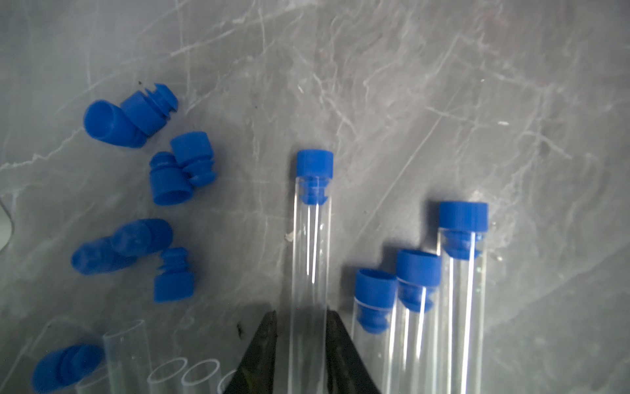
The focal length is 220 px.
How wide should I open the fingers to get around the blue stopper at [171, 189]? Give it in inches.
about 0.6 inches
